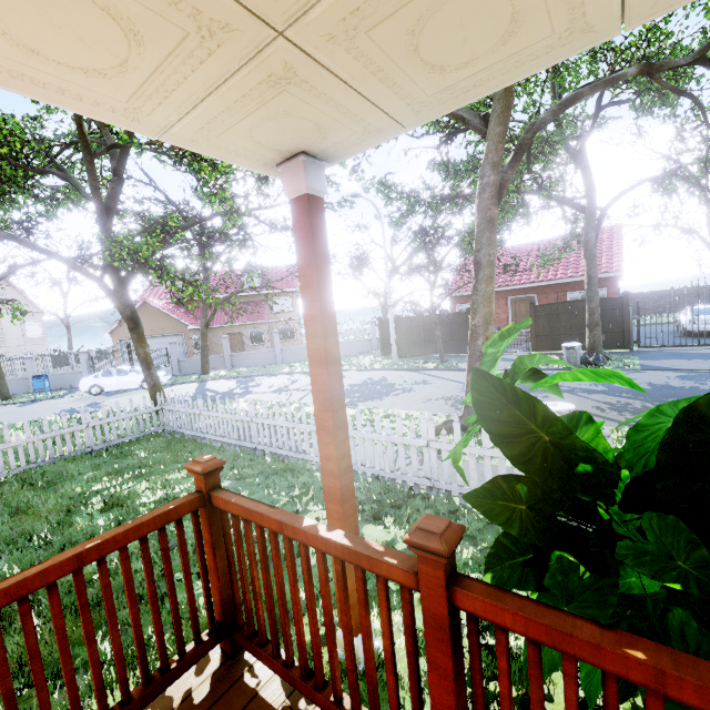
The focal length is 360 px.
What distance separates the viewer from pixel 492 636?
9.01ft

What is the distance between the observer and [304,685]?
61.1 inches

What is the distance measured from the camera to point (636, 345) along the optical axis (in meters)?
16.8

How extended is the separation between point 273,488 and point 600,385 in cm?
1031

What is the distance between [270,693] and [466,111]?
948 centimetres

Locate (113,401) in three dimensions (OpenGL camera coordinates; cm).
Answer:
(-1197, -228, -1761)

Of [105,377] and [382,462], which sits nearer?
[382,462]

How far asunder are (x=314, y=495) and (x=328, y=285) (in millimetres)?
3747

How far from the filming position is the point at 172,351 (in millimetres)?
25562

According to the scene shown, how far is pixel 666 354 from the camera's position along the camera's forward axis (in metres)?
14.1

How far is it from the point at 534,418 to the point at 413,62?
1.54 m

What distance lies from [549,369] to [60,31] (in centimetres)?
1570

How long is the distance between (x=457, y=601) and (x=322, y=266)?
1.95 m

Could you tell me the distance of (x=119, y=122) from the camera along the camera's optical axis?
5.66ft

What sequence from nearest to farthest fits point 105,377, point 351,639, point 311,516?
point 351,639 < point 311,516 < point 105,377

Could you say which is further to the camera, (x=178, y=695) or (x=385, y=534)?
(x=385, y=534)

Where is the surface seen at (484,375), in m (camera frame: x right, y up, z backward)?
(0.49, -0.08, -1.34)

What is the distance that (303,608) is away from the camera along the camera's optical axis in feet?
10.5

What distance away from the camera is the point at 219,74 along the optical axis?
4.84 ft

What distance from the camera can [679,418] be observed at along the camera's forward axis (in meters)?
0.99

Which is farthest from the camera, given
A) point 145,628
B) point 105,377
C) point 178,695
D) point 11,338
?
point 11,338

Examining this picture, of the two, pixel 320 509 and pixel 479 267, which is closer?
pixel 320 509

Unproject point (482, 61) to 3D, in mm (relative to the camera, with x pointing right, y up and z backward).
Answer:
(558, 1289, -1560)
